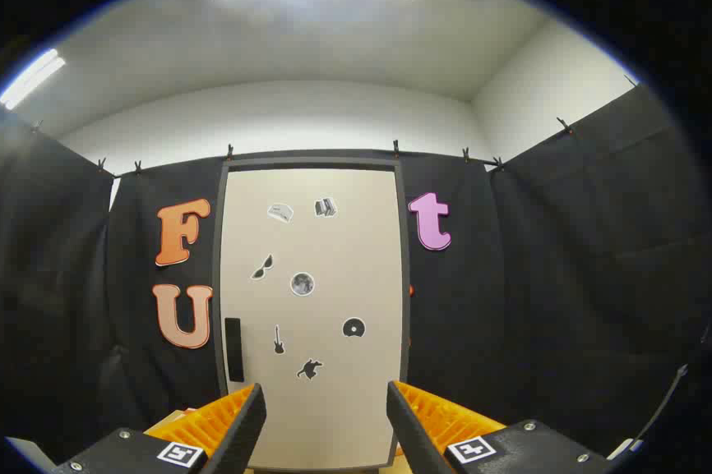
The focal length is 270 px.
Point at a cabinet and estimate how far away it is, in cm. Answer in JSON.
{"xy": [312, 313], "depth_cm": 49.1}
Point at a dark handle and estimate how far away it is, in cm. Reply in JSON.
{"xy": [233, 349], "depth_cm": 46.8}
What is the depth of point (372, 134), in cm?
131.0
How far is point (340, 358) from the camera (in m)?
0.485
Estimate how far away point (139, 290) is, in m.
0.972
